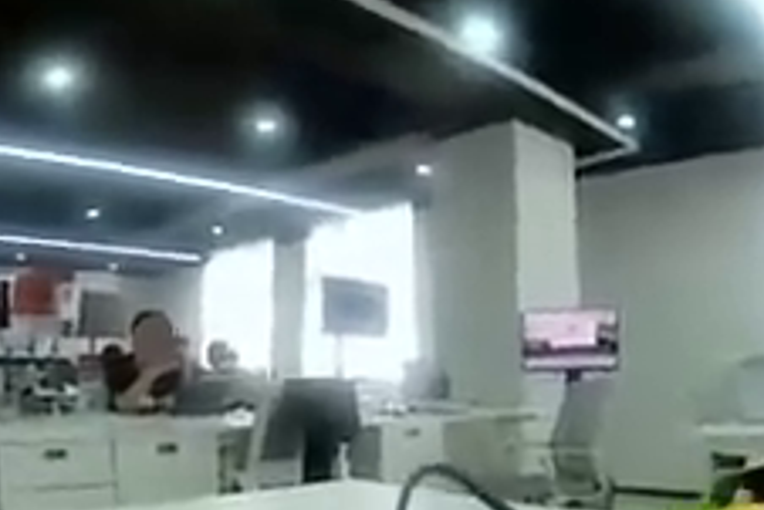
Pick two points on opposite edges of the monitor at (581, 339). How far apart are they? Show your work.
Real size ≈ 60.0 cm
Opposite edges: (522, 339), (620, 339)
Apparent size = 620 - 522 = 98 px
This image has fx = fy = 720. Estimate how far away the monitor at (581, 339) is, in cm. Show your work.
Distance = focal length × real size / apparent size = 720 × 60.0 / 98 = 440.8 cm
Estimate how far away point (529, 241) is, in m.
4.482
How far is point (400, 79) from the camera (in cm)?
441.3
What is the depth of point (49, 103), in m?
4.119
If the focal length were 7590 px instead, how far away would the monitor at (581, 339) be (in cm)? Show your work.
Distance = focal length × real size / apparent size = 7590 × 60.0 / 98 = 4646.9 cm
